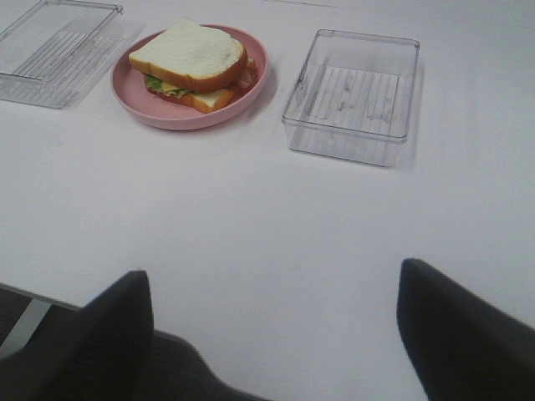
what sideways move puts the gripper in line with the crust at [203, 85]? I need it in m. Left: 0.068m.
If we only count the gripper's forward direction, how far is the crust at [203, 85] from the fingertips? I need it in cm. Approx. 40.5cm.
